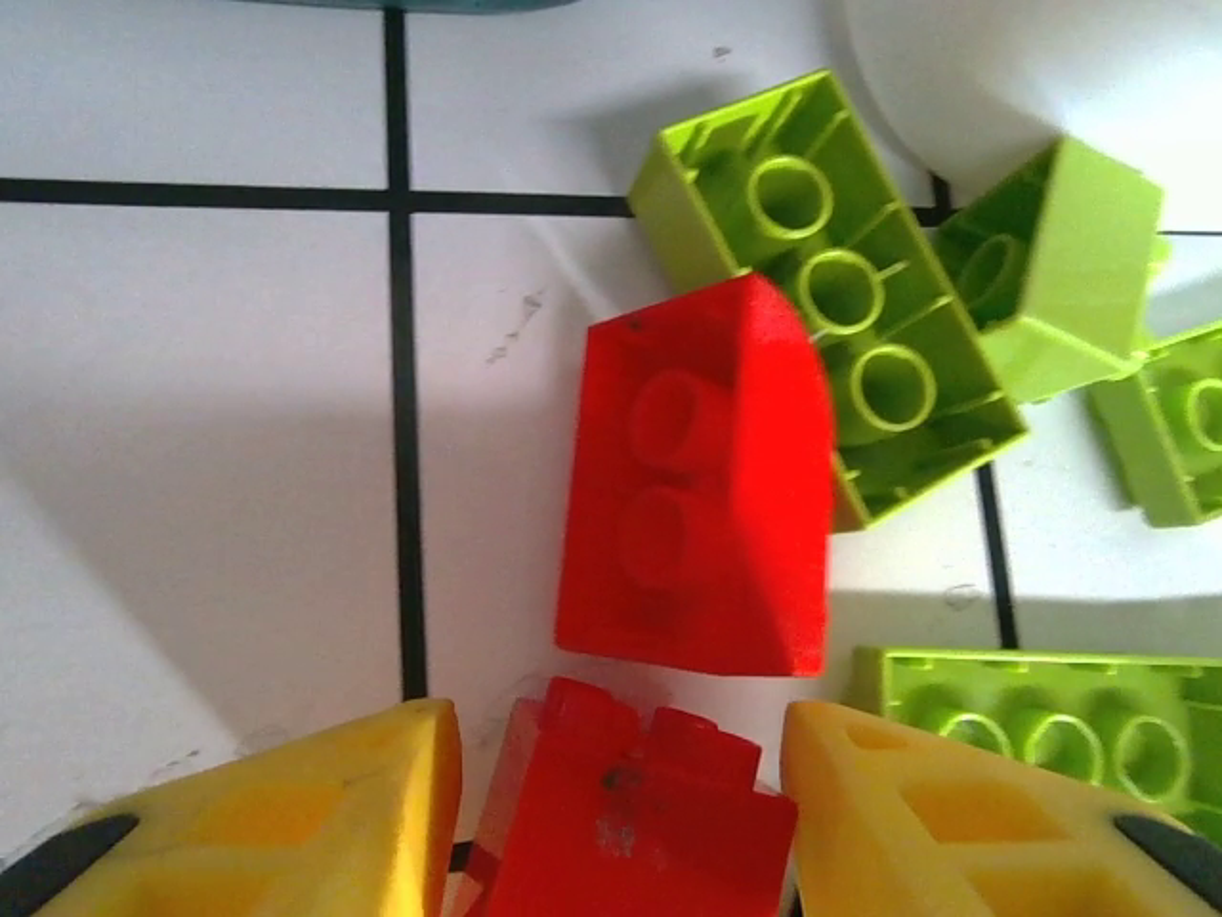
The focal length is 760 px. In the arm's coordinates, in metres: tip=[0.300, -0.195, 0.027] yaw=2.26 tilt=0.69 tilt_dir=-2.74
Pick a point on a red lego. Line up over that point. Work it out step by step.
Red lego: pixel (640, 824)
Going straight down, the gripper lands at: (618, 738)
Offset right in the image: about 0.001 m
Offset up in the image: about -0.008 m
Image right, in the arm's axes = (cos(yaw), sin(yaw)) = (cos(2.26), sin(2.26)) = (-0.636, 0.772)
Image up, in the arm's axes = (-sin(yaw), cos(yaw)) = (-0.772, -0.636)
Move = offset right * image right + offset up * image up = 0.001 * (-0.636, 0.772) + (-0.008) * (-0.772, -0.636) = (0.006, 0.006) m
Goal = tip + move = (0.300, -0.195) + (0.006, 0.006) = (0.306, -0.189) m
Length of the move = sqrt(0.006^2 + 0.006^2) = 0.008 m
Lined up to begin with (within 0.02 m)? 0.008 < 0.02, so yes
